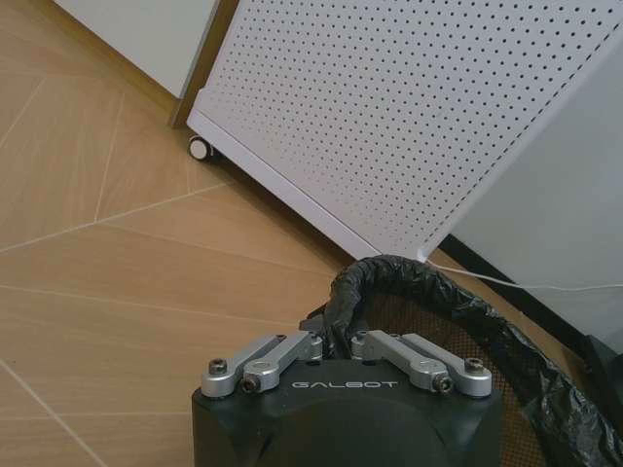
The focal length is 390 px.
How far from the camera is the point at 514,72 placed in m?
0.553

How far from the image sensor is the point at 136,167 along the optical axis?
0.701m

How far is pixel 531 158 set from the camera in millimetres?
1029

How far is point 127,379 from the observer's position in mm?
406

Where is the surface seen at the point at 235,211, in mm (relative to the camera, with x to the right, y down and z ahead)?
(-155, -55, 760)

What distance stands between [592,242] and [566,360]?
1.089 feet

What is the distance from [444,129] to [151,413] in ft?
1.848

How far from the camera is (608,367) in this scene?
932 mm

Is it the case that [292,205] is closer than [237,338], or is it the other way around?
[237,338]

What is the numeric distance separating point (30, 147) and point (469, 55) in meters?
0.689

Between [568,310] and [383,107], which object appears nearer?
[383,107]

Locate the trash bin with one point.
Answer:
[428,282]

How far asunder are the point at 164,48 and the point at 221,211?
380 mm

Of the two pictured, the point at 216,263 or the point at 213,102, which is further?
the point at 213,102

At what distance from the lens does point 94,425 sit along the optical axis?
359 millimetres

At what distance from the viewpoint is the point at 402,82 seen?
0.616 m

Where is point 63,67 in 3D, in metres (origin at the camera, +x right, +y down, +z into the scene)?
(-0.547, -0.378, 0.833)

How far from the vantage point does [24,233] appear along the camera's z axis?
475 millimetres
